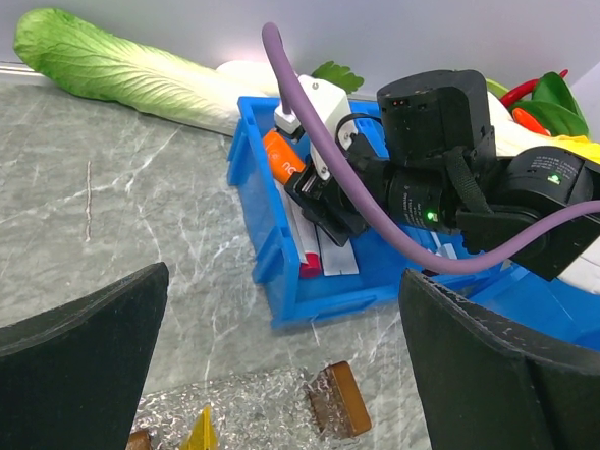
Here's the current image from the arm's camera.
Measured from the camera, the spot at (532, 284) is 59.9 cm away.
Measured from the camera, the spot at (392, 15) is 57.8 cm away.
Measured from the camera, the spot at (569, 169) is 25.3 cm away.
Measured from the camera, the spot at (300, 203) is 38.1 cm away.
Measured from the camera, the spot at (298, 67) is 62.2 cm away.
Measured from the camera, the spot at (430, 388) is 11.2 cm away.
